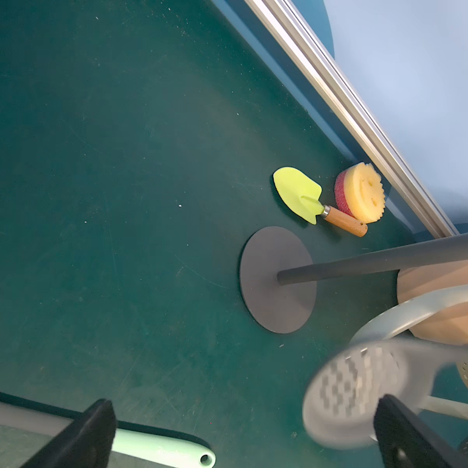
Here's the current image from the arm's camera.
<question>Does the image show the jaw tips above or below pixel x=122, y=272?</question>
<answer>below</answer>
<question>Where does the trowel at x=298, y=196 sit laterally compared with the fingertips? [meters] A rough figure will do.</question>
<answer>right: 0.08 m</answer>
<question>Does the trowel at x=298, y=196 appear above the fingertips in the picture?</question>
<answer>yes</answer>
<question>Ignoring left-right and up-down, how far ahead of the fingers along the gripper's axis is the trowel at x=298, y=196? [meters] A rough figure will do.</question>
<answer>0.33 m</answer>
